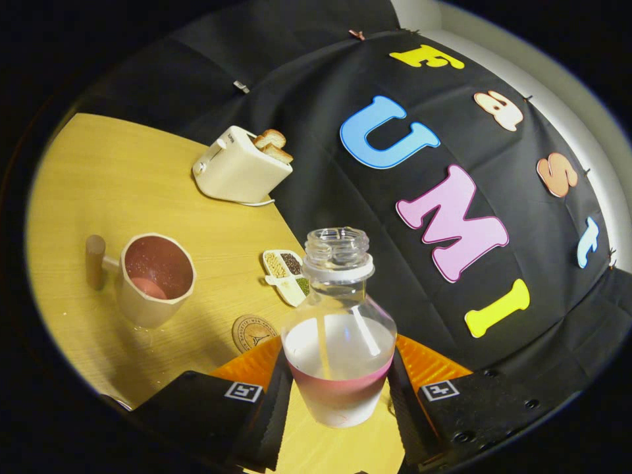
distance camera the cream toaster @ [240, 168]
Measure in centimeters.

40.6 centimeters

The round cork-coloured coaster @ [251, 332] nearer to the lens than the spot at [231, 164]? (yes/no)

yes

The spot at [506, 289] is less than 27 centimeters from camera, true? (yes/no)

no

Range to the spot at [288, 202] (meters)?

0.743 meters

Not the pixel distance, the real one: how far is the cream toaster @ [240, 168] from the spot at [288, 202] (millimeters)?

343 millimeters

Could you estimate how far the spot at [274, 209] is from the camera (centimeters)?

73.0 centimeters

